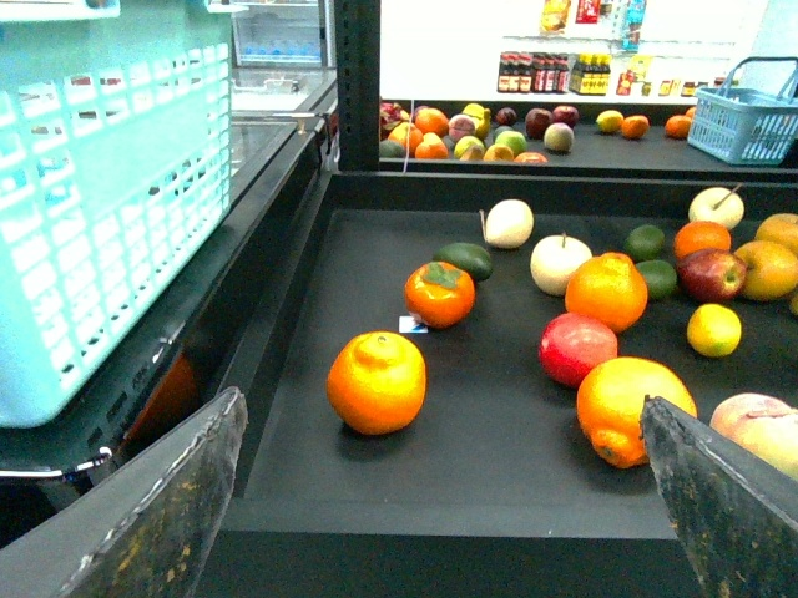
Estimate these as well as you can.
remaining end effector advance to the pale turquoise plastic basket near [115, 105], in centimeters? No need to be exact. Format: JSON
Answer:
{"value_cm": 23}
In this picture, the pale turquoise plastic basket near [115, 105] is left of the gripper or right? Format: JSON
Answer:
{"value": "left"}
